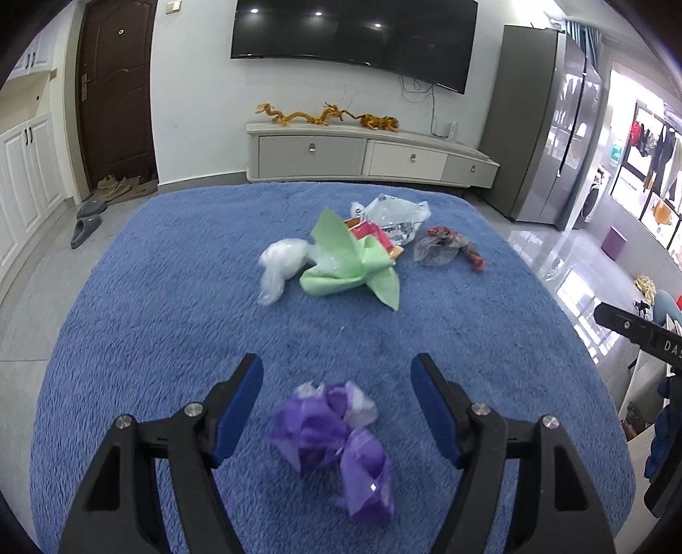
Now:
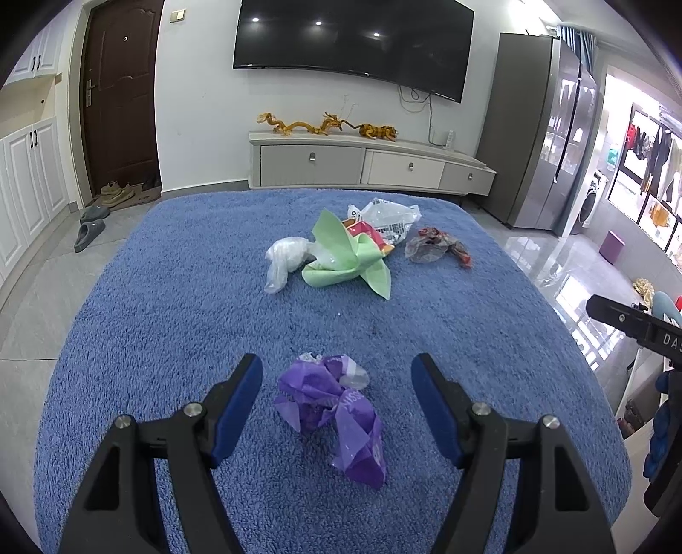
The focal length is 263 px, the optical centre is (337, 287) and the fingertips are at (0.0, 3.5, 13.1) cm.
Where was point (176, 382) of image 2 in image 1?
[163, 408]
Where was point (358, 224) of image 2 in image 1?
[363, 224]
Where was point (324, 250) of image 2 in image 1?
[325, 254]
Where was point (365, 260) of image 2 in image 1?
[372, 268]
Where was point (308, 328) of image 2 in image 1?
[307, 346]
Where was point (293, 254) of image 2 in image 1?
[291, 259]
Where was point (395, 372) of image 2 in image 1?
[405, 395]
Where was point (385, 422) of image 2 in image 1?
[394, 453]
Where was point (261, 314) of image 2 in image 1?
[255, 328]
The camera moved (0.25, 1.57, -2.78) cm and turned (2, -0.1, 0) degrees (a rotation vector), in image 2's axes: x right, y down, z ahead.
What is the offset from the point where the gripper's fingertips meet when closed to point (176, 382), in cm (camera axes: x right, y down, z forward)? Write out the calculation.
Same point in image 1: (163, 408)
Lens distortion: too large to triangulate
Depth by eye ≈ 15.9 cm
Right of the camera ≈ -12.0 cm
Down from the camera ≈ 7.1 cm
Offset = (right, down, depth) - fingertips = (-12.0, 7.1, 15.9) - (0.0, 3.5, 13.1) = (-12.0, 3.6, 2.8) cm
Between the fingers? no
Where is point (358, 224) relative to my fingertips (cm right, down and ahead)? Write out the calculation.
Same point in image 1: (363, 224)
Lens distortion: small
With the camera's turn undone = (363, 224) rotated by (-2, 0.1, 0) degrees = (363, 234)
Shift in y = 234 - 224 = 10 px
Pixels from centre = 234 - 287 = -53 px
Depth = (focal length · move down - pixels from centre · move ahead) / shift = (263 · 1.57 - (-53) · (-2.78)) / 10 = (412.91 - 147.34) / 10 = 265.57 / 10 = 26.6 cm
Right of the camera = (x - centre x) · depth / focal length = (358 - 337) · 26.6 / 263 = 2.1 cm
Down from the camera = (y - centre y) · depth / focal length = (224 - 287) · 26.6 / 263 = -6.4 cm
Offset = (right, down, depth) - fingertips = (2.1, -6.4, 26.6) - (0.0, 3.5, 13.1) = (2.1, -9.9, 13.5) cm
Between the fingers? no
